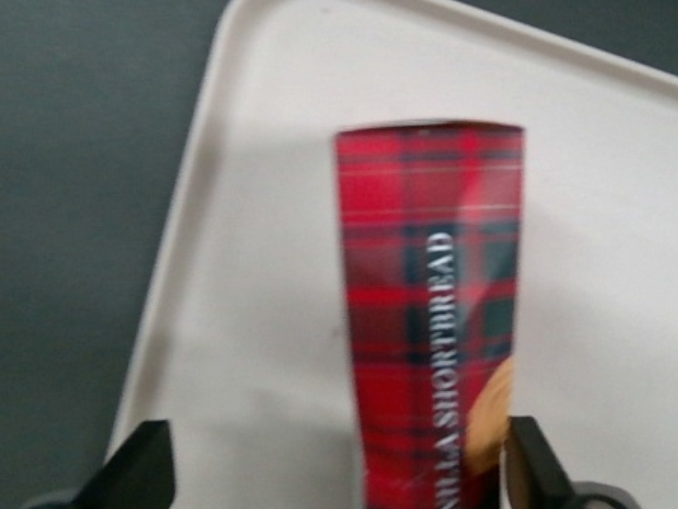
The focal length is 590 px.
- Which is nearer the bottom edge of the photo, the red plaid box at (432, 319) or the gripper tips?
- the gripper tips
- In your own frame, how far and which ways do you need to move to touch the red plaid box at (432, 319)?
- right 2.4 cm, up 4.0 cm, back 3.1 cm
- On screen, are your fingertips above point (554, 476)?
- yes
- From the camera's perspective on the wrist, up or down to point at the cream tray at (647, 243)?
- up
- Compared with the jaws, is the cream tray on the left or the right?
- right
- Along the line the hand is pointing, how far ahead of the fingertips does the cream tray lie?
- around 7.8 cm
